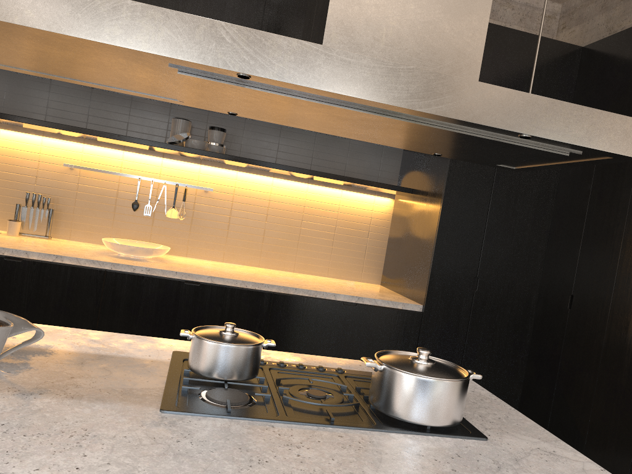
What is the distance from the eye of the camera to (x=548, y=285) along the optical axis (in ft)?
13.2

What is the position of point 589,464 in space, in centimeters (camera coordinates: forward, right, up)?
(134, 67, -56)

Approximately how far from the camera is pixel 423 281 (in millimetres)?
4016

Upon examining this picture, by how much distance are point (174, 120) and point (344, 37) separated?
3.33m

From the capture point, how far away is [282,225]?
471cm

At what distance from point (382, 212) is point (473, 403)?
10.7 ft

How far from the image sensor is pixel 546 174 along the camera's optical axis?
13.3 ft

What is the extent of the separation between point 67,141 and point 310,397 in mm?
3640

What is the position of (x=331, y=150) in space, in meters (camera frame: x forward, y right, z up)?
(4.75, 0.13, 0.75)

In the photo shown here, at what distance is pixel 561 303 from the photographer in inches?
151

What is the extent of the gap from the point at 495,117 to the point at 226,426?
909 millimetres

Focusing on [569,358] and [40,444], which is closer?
[40,444]

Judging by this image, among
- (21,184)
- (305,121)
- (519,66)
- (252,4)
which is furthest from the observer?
(21,184)

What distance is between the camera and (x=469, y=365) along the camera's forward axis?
4.03 metres

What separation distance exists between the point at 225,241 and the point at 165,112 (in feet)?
3.81

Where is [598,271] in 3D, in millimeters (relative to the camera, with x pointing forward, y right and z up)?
(3535, 1824, -221)

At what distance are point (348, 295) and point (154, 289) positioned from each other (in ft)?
4.29

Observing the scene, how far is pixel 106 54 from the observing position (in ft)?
3.75

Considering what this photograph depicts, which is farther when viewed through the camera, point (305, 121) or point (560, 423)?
point (560, 423)

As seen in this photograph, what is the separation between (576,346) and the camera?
363 centimetres

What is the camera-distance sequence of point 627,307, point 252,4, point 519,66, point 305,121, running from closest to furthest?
point 305,121 → point 627,307 → point 252,4 → point 519,66

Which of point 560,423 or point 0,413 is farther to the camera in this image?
point 560,423

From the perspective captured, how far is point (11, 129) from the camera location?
4.25 metres
